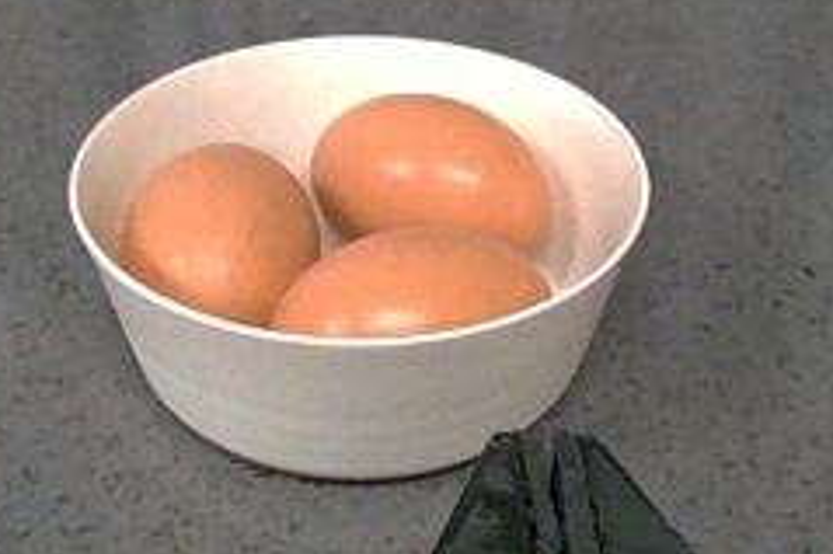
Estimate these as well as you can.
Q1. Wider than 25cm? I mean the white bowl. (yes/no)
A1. No.

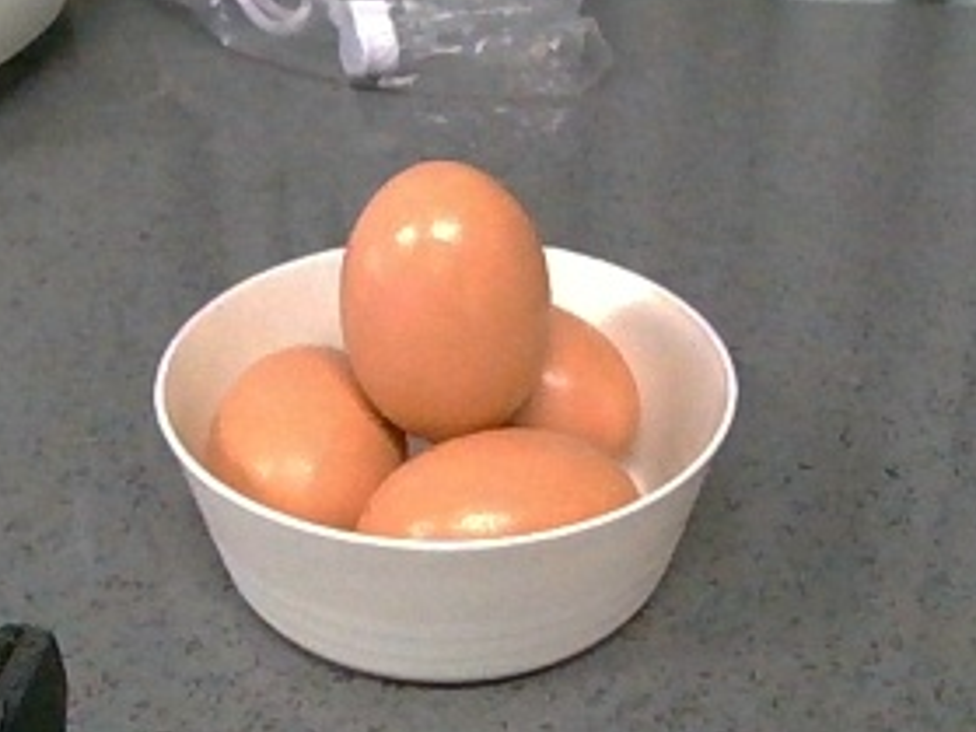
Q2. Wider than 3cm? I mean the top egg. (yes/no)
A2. Yes.

